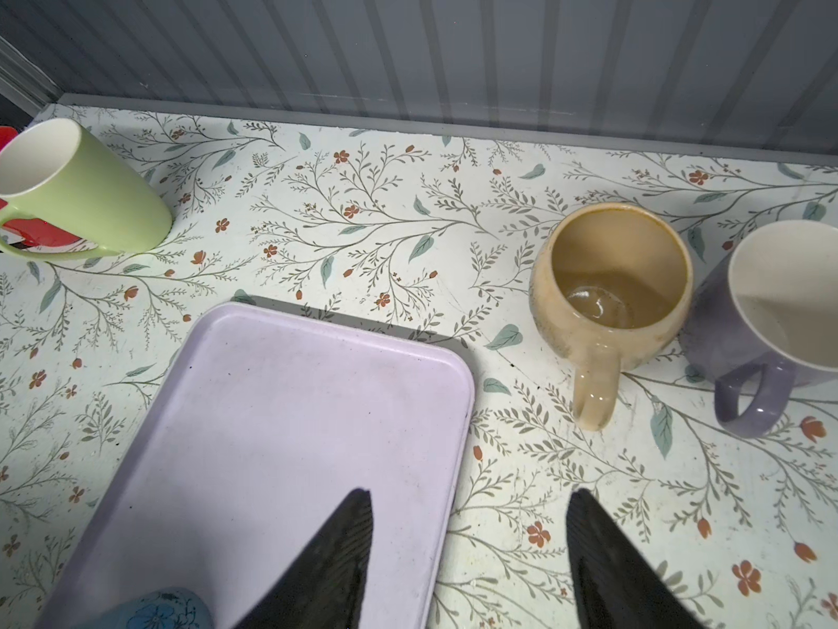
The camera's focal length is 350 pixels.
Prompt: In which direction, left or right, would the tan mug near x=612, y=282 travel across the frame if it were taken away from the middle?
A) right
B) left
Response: A

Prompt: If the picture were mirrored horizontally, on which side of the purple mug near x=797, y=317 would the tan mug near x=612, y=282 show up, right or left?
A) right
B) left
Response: A

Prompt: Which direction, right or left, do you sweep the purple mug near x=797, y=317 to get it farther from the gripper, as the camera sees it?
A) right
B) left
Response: A

